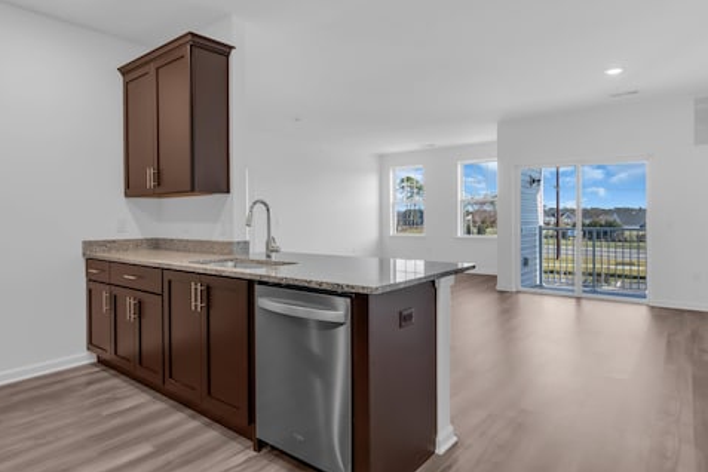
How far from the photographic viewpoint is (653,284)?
5987mm

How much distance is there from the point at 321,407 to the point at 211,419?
0.98 m

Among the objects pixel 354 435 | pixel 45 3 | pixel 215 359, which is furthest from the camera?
pixel 45 3

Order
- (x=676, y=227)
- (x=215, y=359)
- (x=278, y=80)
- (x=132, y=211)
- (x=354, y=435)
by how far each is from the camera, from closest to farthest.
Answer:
(x=354, y=435)
(x=215, y=359)
(x=132, y=211)
(x=278, y=80)
(x=676, y=227)

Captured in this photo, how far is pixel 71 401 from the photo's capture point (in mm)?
2729

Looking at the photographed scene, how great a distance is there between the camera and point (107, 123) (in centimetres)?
349

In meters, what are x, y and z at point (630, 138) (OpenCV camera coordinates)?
(3.69, -1.32, 6.01)

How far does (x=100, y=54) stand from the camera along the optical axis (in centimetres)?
341

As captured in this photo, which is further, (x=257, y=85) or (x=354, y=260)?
(x=257, y=85)

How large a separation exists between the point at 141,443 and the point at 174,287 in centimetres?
85

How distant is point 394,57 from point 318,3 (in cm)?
127

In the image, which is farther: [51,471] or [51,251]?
[51,251]

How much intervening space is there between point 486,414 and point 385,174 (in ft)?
27.0

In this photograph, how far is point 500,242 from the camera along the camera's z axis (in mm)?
7103

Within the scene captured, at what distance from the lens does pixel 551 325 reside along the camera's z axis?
193 inches

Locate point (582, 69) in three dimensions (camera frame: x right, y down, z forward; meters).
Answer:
(2.31, -1.71, 4.50)

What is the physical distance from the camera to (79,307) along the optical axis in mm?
3392

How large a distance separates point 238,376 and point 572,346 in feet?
10.6

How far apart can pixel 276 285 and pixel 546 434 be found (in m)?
1.71

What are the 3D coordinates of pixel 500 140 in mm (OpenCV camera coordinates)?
(2342, -1550, 7070)

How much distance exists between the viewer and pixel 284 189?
8098 mm

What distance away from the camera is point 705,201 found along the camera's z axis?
5.61 meters

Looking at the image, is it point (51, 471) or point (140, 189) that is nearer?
point (51, 471)
